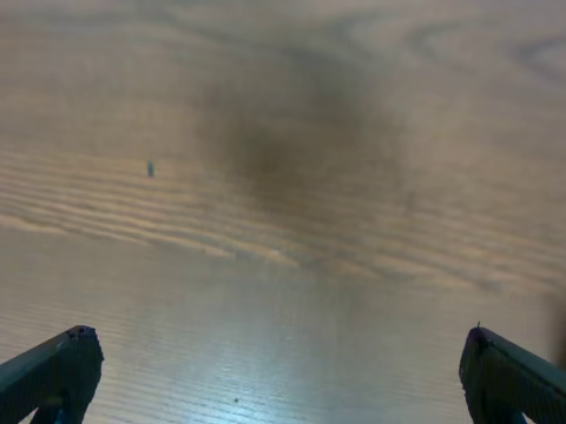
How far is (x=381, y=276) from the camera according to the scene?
348mm

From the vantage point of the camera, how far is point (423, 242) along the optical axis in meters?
0.355

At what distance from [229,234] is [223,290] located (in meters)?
0.050

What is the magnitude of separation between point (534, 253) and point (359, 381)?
20.0cm

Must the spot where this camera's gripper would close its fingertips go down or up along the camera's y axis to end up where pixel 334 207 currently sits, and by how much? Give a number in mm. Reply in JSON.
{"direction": "up", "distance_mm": 38}

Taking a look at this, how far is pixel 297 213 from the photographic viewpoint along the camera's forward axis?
35.9 cm

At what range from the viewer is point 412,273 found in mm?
348

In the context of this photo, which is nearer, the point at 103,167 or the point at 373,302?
the point at 373,302

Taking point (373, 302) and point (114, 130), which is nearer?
point (373, 302)

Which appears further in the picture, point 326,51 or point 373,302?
point 326,51

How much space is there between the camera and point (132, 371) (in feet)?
1.066

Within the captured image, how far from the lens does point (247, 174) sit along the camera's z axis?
1.202 ft

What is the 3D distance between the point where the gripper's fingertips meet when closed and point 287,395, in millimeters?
259

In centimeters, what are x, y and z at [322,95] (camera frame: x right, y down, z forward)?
(4.0, -11.7, 38.6)

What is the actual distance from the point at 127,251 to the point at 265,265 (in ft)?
0.418

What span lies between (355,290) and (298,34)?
0.267m

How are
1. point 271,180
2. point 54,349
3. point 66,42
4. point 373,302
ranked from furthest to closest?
point 66,42 → point 271,180 → point 373,302 → point 54,349

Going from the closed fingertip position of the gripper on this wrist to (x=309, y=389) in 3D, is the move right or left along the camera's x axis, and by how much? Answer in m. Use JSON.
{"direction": "right", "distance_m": 0.025}

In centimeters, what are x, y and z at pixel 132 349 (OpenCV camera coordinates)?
(-13.1, 12.0, 32.9)

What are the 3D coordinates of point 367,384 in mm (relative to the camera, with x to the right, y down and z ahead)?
(72, 148, 327)

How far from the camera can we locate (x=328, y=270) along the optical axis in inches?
13.69

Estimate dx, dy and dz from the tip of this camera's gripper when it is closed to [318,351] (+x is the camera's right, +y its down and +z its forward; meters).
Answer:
(0.034, 0.087, 0.237)

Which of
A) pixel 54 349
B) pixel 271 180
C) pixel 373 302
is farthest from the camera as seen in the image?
pixel 271 180

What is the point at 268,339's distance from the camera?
1.094ft

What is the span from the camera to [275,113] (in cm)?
38.1

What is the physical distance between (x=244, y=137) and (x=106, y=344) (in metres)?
0.227

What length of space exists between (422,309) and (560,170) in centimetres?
19.5
